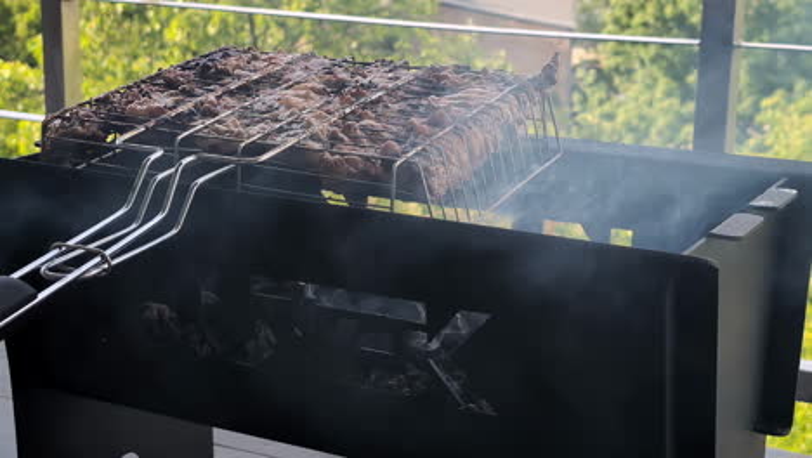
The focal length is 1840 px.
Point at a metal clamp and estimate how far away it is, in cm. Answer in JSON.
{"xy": [68, 269], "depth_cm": 129.8}
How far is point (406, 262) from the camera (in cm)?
126.7
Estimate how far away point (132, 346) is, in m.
1.390
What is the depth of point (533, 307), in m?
1.236
